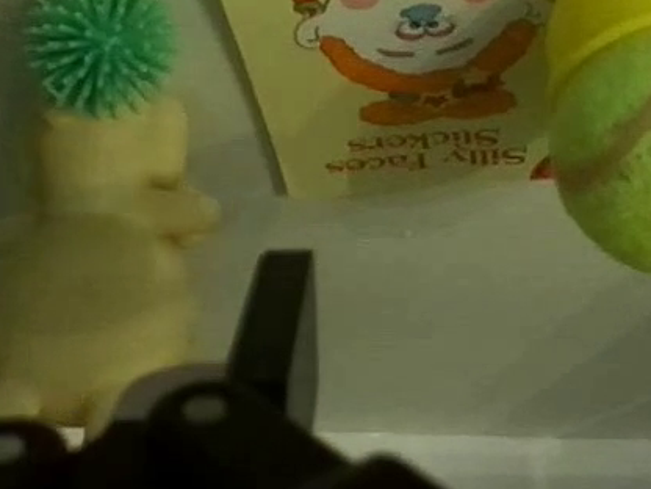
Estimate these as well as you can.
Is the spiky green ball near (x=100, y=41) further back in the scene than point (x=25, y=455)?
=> Yes.
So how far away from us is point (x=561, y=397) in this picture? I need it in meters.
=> About 0.582 m from the camera.
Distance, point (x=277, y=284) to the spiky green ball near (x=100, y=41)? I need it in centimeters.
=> That's roughly 15.3 cm.
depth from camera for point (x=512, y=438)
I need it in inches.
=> The depth is 25.3 in.
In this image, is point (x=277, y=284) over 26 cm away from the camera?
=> No.
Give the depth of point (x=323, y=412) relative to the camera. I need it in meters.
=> About 0.602 m.
